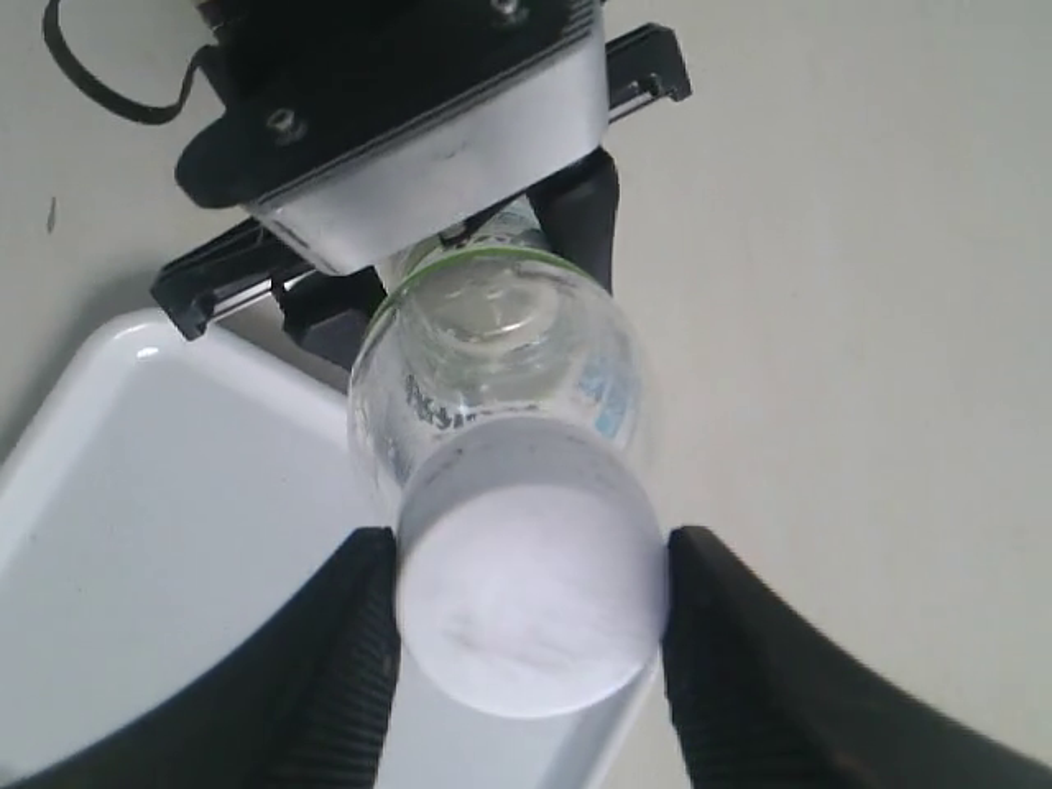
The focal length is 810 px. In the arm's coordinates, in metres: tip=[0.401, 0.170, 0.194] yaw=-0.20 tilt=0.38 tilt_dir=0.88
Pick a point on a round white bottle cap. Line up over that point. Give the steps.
Round white bottle cap: pixel (526, 594)
Where the gripper would land: (419, 432)
Offset right in the picture ≈ -0.006 m (as if seen from straight overhead; perspective puts the point's pixel right of the landing spot)
Offset up in the picture ≈ 0.007 m (as if seen from straight overhead; perspective puts the point's pixel below the landing spot)
Picture right, in the arm's axes = (cos(yaw), sin(yaw)) = (cos(-0.20), sin(-0.20)) = (0.980, -0.199)
Picture up, in the arm's axes = (-sin(yaw), cos(yaw)) = (0.199, 0.980)
Move = offset right × picture right + offset up × picture up = -0.006 × (0.980, -0.199) + 0.007 × (0.199, 0.980) = (-0.004, 0.008) m
Target = tip + move = (0.401, 0.170) + (-0.004, 0.008) = (0.397, 0.178) m
Distance to move = √((-0.004)² + 0.008²) = 0.009 m
Lined up before moving (within 0.02 m)? 0.009 < 0.02, so yes
